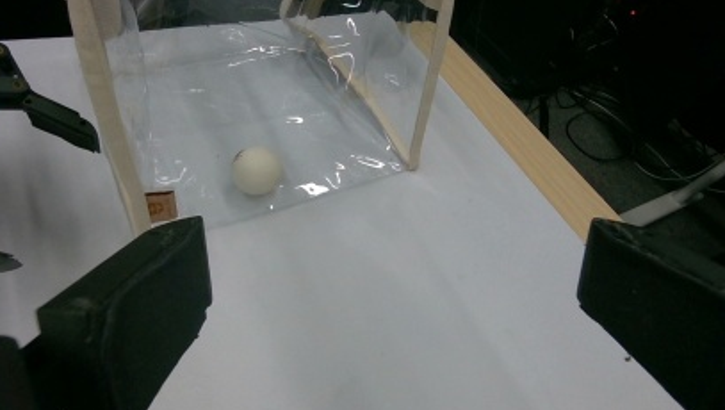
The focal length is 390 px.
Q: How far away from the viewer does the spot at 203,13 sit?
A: 43 centimeters.
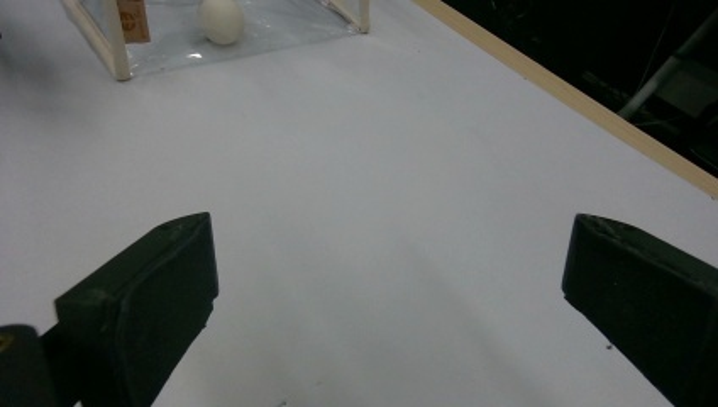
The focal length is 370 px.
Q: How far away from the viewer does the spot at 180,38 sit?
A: 33 centimeters.
